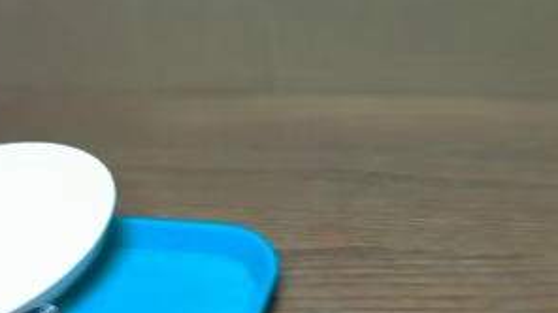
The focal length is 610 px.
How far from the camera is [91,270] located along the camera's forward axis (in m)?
0.415

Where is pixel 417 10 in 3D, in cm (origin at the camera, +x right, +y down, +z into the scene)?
(13.4, -14.1, 57.3)

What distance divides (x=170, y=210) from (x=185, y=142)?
0.358ft

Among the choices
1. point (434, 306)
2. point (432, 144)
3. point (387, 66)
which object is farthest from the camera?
point (387, 66)

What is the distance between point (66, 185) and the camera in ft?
1.491

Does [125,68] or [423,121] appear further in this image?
[125,68]

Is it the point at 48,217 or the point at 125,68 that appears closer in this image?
the point at 48,217

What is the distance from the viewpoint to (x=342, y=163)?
0.507m

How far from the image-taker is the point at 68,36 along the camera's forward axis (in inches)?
26.98

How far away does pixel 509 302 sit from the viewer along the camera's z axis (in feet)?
1.141

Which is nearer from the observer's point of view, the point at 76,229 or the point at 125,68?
the point at 76,229

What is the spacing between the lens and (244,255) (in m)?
0.402

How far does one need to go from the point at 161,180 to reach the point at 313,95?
0.196 meters

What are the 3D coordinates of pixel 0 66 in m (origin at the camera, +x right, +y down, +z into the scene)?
(-0.309, -0.103, 0.727)

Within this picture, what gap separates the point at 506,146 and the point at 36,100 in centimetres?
49.1

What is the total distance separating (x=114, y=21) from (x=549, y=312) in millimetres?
515

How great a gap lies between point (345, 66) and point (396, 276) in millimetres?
291

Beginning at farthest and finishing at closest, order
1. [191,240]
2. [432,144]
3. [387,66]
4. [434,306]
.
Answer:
[387,66] > [432,144] > [191,240] > [434,306]

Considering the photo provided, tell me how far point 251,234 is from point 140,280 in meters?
0.073

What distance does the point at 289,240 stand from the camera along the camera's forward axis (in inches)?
16.73

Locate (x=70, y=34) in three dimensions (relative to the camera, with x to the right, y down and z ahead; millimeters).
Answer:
(-221, -132, 683)

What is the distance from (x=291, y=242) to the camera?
0.423 meters

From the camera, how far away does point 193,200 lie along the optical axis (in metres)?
0.482
